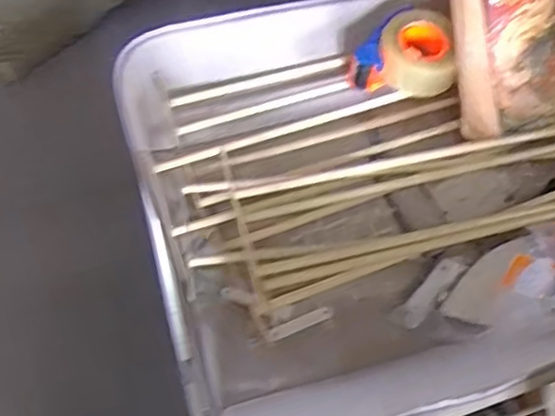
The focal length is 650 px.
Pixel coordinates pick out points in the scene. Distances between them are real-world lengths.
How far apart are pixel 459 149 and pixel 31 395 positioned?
6.489 feet

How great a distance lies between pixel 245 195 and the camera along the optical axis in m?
0.904

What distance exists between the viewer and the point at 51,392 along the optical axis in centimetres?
237.4

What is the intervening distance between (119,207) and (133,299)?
13.16 inches

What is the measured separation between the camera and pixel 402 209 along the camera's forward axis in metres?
0.967

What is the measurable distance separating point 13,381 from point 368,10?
1996 millimetres

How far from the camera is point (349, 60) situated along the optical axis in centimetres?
101.0

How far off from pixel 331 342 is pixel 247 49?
0.464 m

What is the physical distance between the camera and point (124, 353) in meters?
2.362

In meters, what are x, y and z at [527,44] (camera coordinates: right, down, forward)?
(0.347, -0.227, 0.912)

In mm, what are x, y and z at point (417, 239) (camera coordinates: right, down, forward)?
(183, 42, 862)

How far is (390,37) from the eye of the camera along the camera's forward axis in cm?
100.3

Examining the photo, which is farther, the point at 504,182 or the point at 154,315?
the point at 154,315

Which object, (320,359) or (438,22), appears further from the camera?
(438,22)

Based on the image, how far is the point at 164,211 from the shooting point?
96.6 cm

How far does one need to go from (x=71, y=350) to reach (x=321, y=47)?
1757 mm

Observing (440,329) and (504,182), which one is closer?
(440,329)

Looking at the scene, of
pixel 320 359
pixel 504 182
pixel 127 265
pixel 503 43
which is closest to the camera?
pixel 320 359

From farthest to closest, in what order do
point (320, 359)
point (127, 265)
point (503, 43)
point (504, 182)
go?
point (127, 265) → point (504, 182) → point (503, 43) → point (320, 359)

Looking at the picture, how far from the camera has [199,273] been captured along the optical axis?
0.873m

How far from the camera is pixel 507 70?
91.4 cm

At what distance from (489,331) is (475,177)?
29.2cm

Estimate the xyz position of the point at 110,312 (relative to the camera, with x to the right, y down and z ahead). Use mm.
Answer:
(-606, 378, 2340)
